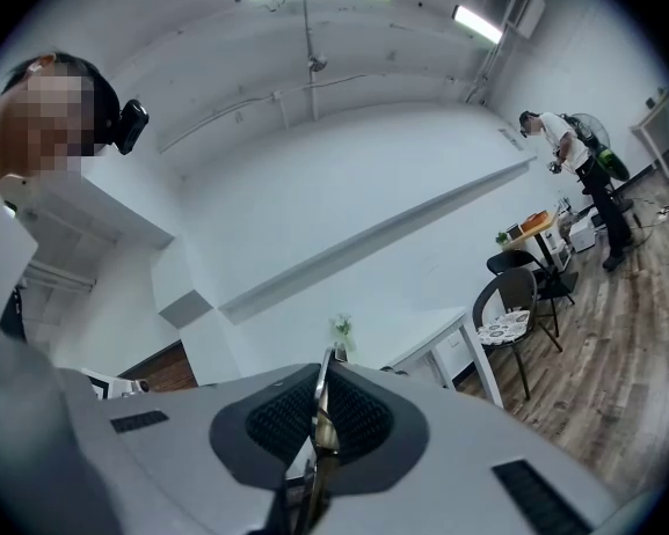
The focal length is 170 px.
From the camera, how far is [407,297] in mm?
1373

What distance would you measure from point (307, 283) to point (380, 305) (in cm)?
61.5

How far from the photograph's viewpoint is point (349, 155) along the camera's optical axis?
164.3 cm

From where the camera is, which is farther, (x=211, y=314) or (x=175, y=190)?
(x=175, y=190)

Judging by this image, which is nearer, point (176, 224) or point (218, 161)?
point (176, 224)

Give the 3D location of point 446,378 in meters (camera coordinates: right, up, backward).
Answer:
(0.931, -0.892, -1.144)

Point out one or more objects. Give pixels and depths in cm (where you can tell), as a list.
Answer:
- table (477,356): 70.2 cm
- plate (322,371)

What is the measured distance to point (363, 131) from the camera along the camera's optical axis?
1791mm

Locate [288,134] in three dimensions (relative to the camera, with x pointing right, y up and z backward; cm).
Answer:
(-53.4, 158.6, -177.6)

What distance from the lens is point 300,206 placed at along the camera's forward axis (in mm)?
1439

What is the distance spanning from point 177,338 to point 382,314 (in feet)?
5.79

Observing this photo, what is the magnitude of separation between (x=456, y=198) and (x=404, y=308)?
1.41 m

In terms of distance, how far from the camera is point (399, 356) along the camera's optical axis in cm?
68.2

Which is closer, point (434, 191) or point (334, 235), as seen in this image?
point (334, 235)

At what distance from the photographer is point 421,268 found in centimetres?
144.6

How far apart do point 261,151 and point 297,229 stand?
118.6 centimetres

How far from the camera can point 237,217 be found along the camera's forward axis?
142.0 cm

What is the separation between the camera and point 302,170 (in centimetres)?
157.5
